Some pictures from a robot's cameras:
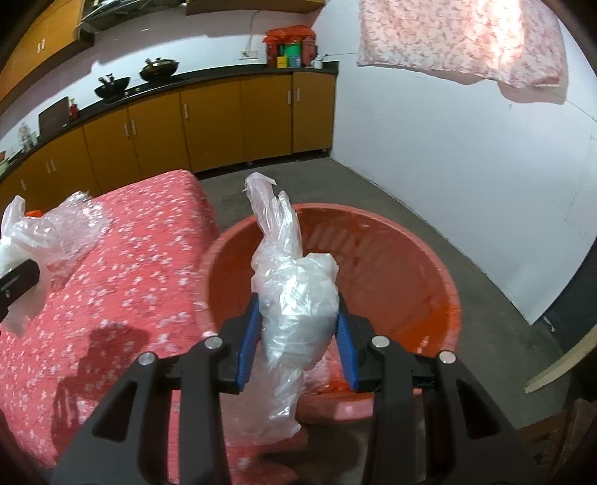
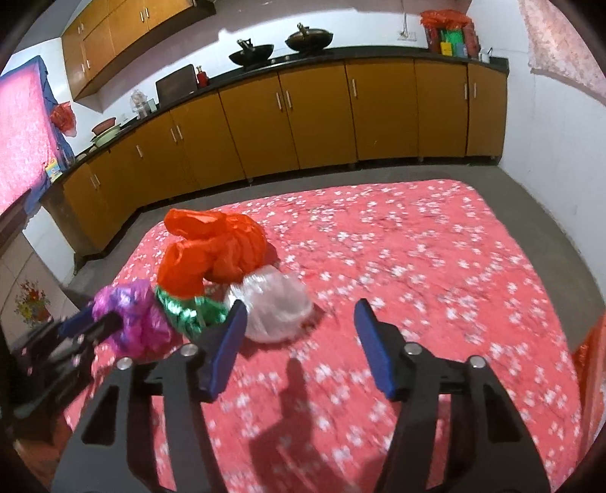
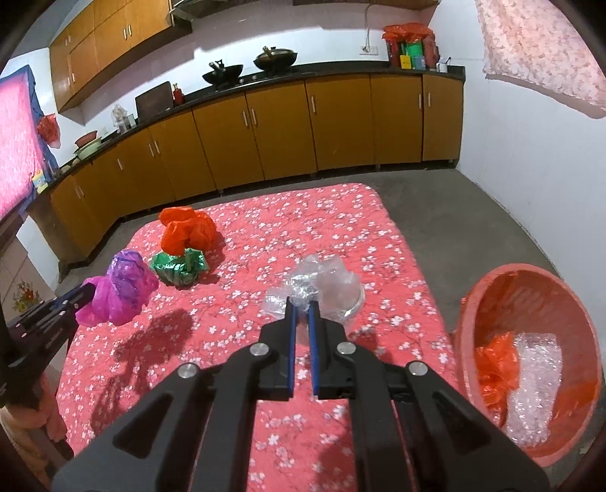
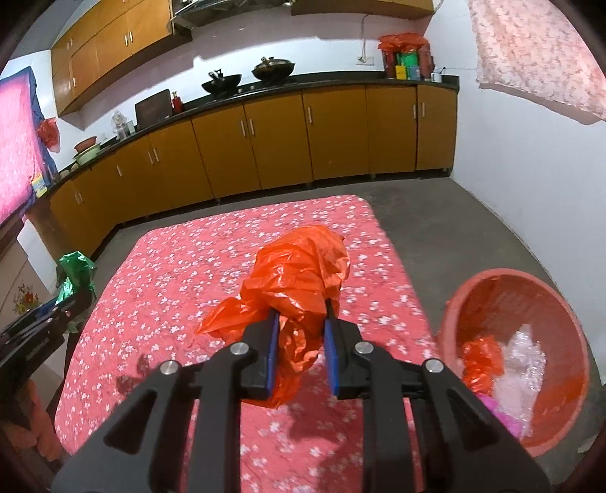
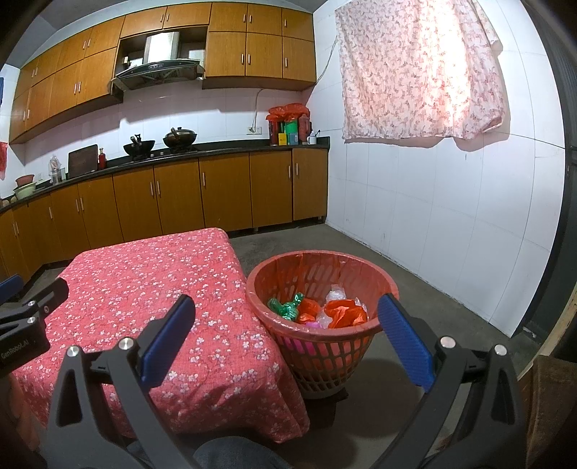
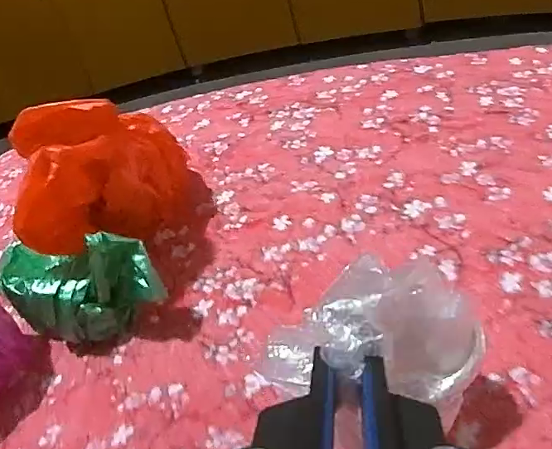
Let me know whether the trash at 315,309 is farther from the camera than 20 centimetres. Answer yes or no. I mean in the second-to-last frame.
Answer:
yes
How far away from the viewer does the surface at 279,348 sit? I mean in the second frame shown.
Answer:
I'd say 16.2 centimetres.
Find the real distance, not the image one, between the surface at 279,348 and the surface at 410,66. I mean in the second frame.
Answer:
I'd say 147.9 centimetres.
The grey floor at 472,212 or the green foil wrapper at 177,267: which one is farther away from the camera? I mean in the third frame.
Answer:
Probably the grey floor.
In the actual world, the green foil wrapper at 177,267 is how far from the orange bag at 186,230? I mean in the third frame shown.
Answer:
approx 5.0 centimetres
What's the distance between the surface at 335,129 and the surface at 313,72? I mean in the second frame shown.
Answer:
Just about 37.5 centimetres.
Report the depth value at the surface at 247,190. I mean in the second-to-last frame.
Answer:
The camera is 181.6 centimetres from the surface at 247,190.
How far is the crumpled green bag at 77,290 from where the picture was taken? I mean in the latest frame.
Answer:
It's 21.1 centimetres away.
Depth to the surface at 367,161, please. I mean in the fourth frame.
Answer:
Maybe 153.3 centimetres.
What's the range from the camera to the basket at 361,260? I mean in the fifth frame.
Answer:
Approximately 47.7 centimetres.
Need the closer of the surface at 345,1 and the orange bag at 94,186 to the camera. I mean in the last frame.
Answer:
The orange bag at 94,186 is the nearer one.
